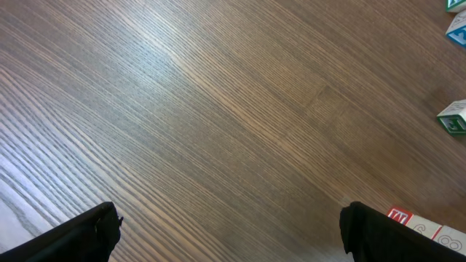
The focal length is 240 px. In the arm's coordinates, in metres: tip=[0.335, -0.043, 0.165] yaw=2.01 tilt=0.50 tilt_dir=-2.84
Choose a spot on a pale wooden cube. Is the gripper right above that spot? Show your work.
Pale wooden cube: pixel (452, 116)
Spot straight below the gripper: (222, 166)
Error right in the picture ≈ 0.266 m
Error up in the picture ≈ 0.060 m
Picture right, in the arm's axes = (cos(yaw), sin(yaw)) = (cos(2.01), sin(2.01)) = (-0.425, 0.905)
Picture up, in the arm's axes = (-sin(yaw), cos(yaw)) = (-0.905, -0.425)
Move = error right × picture right + error up × picture up = 0.266 × (-0.425, 0.905) + 0.060 × (-0.905, -0.425) = (-0.167, 0.215) m
Target = tip + move = (0.335, -0.043) + (-0.167, 0.215) = (0.168, 0.172) m
Distance to move = √((-0.167)² + 0.215²) = 0.272 m
Lined up (within 0.02 m)? 0.272 ≥ 0.02, so no
